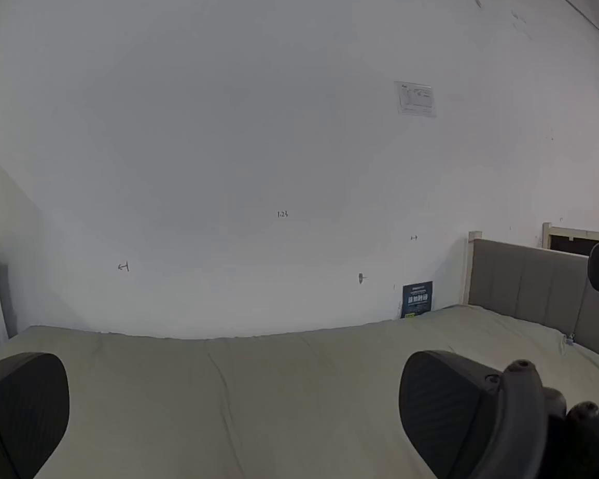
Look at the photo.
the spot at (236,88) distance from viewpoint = 1.04 m
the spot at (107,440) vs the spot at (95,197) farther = the spot at (95,197)
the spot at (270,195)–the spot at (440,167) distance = 0.83 m
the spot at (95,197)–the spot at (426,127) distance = 1.49 m
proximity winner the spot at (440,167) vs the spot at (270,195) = the spot at (270,195)
